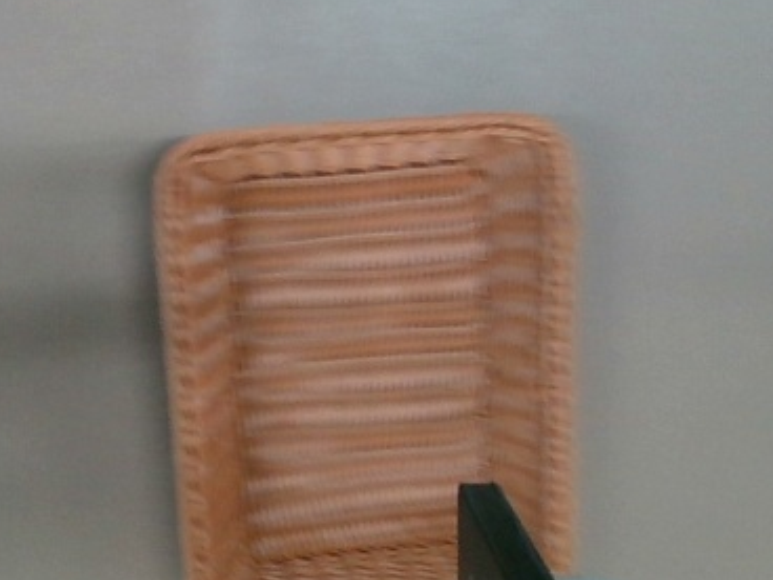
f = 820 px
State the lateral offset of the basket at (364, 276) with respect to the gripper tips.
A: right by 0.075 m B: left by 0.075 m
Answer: A
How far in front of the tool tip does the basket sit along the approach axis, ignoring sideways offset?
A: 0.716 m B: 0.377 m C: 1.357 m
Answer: B
